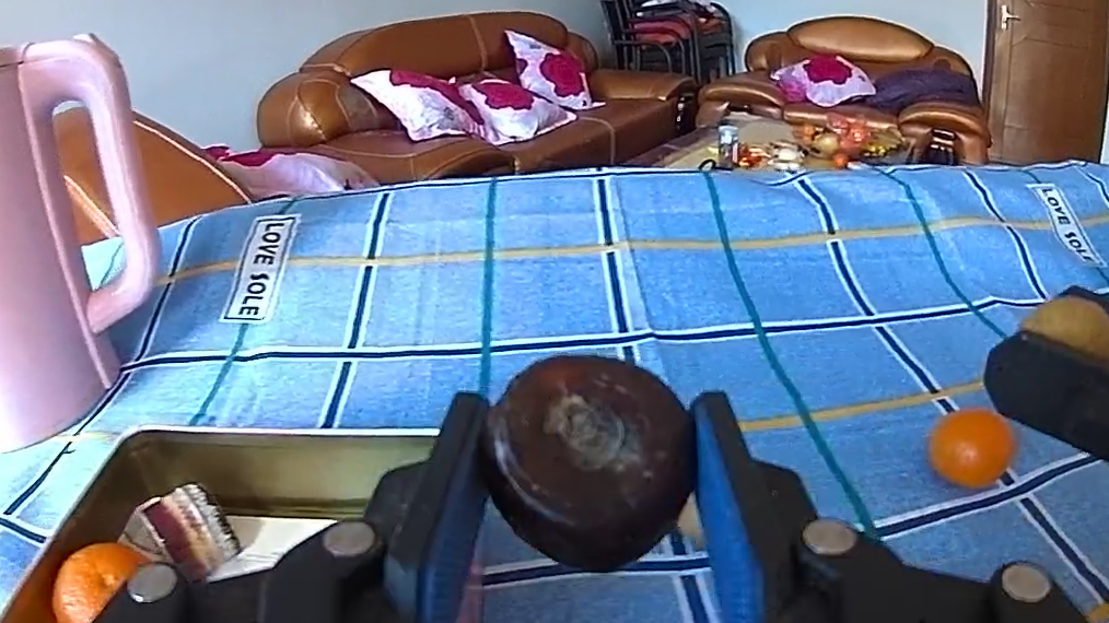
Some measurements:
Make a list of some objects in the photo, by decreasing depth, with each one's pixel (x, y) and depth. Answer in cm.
- brown leather sofa: [882, 48], 344.4 cm
- white pink floral pillow: [819, 80], 325.1 cm
- white pink floral pillow: [557, 75], 310.5 cm
- white pink floral pillow: [508, 113], 255.8 cm
- white pink floral pillow: [428, 106], 227.1 cm
- brown leather sofa: [317, 105], 224.7 cm
- white pink floral pillow: [265, 173], 135.3 cm
- brown leather sofa: [181, 181], 98.5 cm
- orange fruit: [969, 447], 24.3 cm
- wrapped snack cake: [184, 528], 19.5 cm

